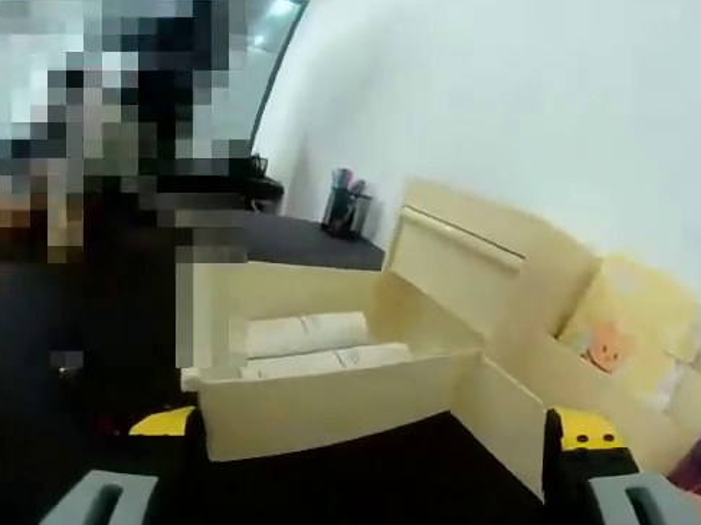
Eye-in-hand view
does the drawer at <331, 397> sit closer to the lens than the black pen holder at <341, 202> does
Yes.
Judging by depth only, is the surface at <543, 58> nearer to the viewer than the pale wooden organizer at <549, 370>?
No.
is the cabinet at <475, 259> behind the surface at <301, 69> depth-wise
No.
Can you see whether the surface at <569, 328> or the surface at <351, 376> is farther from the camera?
The surface at <569, 328> is deeper.
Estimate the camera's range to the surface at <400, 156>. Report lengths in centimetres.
About 62.2 cm.
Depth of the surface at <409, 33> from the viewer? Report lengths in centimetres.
Roughly 63.1 cm from the viewpoint.
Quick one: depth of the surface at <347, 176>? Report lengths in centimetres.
The surface at <347, 176> sits about 63.4 cm away.
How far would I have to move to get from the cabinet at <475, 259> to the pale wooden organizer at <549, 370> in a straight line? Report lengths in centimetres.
The distance is about 11.0 cm.
